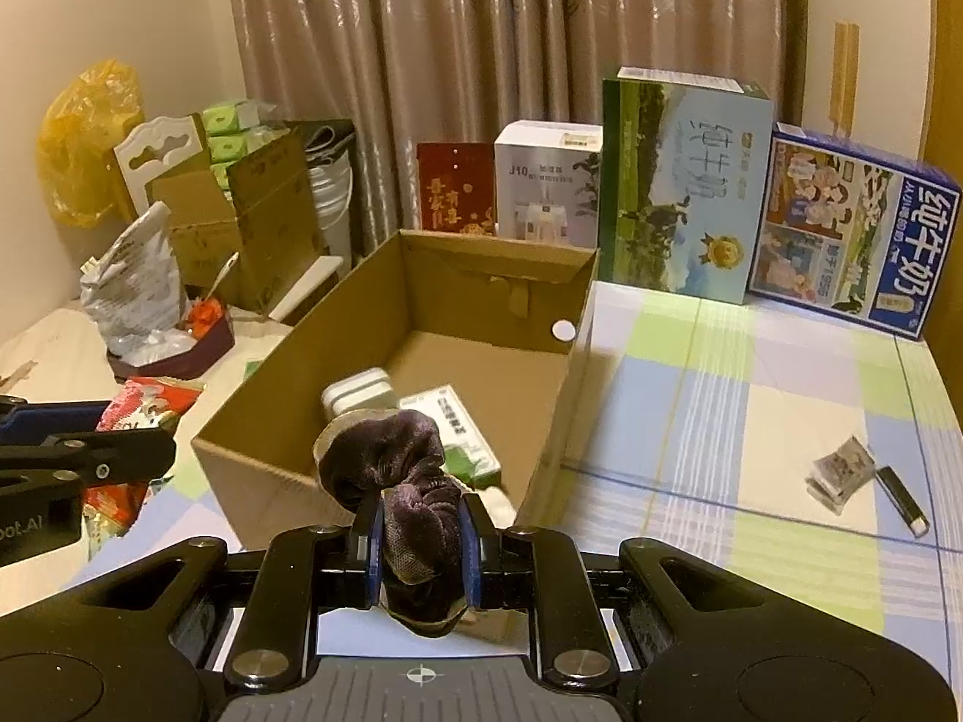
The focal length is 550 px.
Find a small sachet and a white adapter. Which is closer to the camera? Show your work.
Small sachet: at (838, 474), depth ~ 37.3 cm
White adapter: at (358, 395), depth ~ 46.7 cm
Comparison: 37.3 < 46.7
Closer: small sachet
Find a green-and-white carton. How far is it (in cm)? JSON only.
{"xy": [459, 429], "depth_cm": 46.5}
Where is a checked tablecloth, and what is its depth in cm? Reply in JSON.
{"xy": [752, 396], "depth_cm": 49.9}
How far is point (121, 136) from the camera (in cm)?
126.8
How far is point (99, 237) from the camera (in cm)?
145.6
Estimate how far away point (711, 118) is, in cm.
50.3
